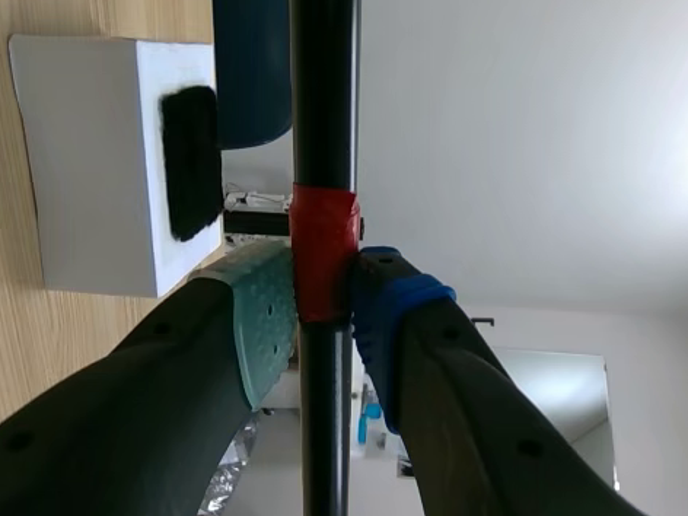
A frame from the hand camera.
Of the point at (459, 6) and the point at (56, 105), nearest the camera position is the point at (56, 105).
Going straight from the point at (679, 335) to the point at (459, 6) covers 2.2 metres.
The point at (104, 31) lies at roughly 0.4 metres from the camera.
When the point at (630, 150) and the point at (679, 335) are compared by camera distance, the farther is the point at (679, 335).
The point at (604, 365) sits 2.8 metres from the camera.
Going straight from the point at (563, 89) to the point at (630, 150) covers 0.4 metres.
